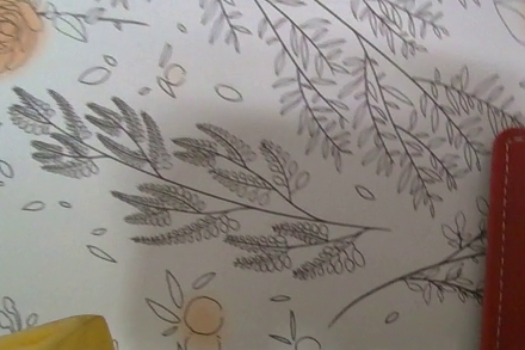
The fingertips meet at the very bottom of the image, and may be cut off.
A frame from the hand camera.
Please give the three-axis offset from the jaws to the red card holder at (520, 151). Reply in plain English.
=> Go 49 mm to the right, 20 mm up and 44 mm forward.
